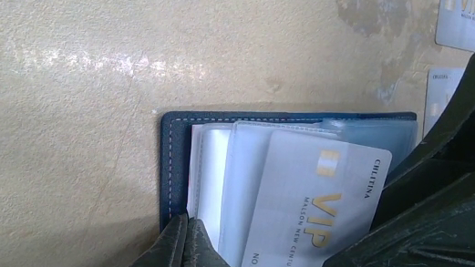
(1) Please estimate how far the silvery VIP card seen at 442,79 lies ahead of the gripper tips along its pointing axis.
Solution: 12.1 cm.
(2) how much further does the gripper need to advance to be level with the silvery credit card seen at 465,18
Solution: 15.4 cm.
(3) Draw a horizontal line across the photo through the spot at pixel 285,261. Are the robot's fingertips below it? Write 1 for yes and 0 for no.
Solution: 0.
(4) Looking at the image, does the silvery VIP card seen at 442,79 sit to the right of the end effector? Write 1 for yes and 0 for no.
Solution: 1
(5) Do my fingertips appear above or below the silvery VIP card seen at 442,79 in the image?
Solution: Below.
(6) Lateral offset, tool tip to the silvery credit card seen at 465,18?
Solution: 18.7 cm right.
